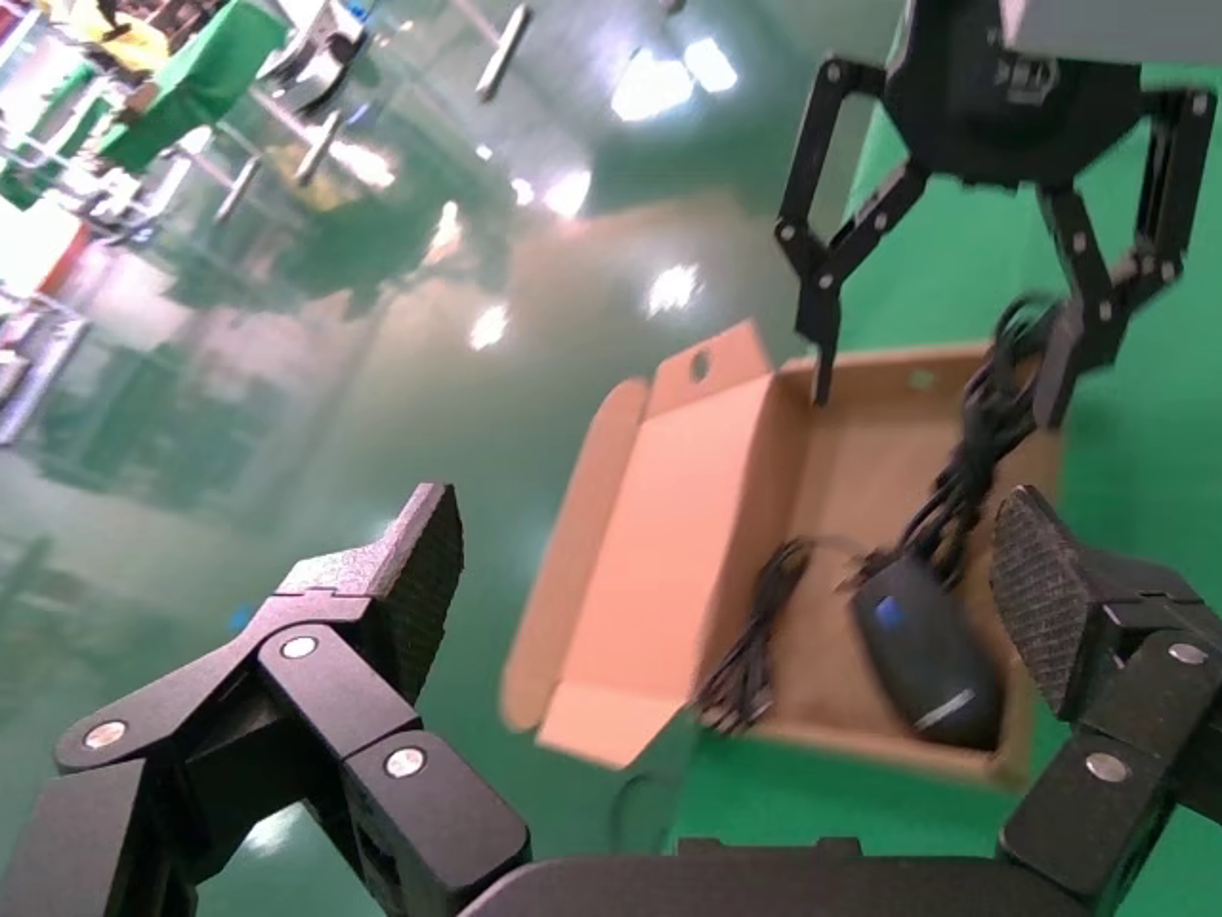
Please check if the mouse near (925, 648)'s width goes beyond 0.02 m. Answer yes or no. Yes
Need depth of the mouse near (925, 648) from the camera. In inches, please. 16.7 in
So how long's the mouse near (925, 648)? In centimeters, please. 10.2 cm
